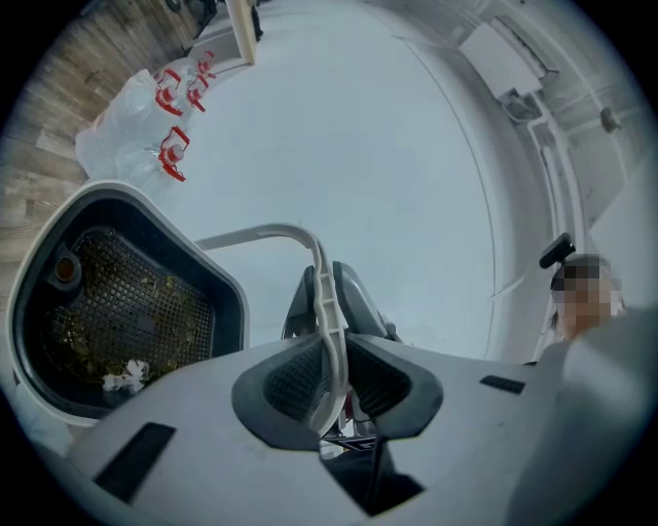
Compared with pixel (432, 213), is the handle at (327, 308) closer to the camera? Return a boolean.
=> true
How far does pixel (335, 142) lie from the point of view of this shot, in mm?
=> The distance from the camera to pixel (335, 142) is 623 mm.
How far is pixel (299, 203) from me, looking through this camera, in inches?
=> From the lens, pixel (299, 203) is about 24.7 in away.
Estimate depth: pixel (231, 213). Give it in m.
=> From the viewpoint of this photo, pixel (231, 213) is 0.589 m away.
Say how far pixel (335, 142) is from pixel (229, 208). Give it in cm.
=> The actual distance between pixel (335, 142) and pixel (229, 208) is close to 56.8 cm.
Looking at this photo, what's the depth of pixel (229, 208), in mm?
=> Pixel (229, 208) is at a depth of 586 mm.
